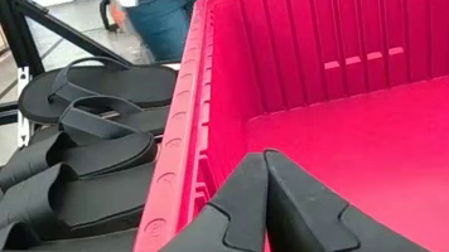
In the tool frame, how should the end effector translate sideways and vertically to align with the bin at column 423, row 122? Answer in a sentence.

The alignment correction needed for the bin at column 423, row 122 in the gripper's frame is 20.1 centimetres to the right and 11.9 centimetres down.

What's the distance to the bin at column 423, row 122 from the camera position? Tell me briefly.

Approximately 42.9 centimetres.

